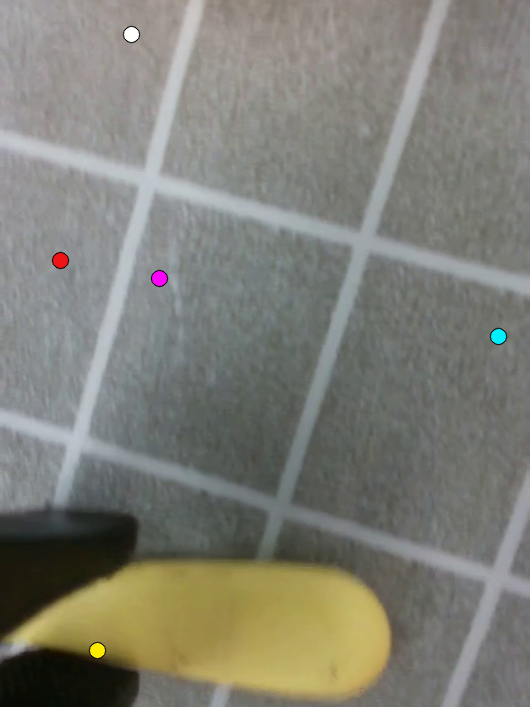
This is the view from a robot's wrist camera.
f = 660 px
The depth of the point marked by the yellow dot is 11.6 cm.
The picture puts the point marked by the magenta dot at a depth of 12.9 cm.
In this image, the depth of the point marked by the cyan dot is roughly 12.4 cm.
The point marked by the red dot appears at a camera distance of 13.1 cm.
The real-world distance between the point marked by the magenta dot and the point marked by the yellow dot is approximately 6.7 cm.
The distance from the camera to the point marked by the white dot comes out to 12.5 cm.
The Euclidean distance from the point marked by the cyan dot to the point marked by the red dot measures 8.5 cm.
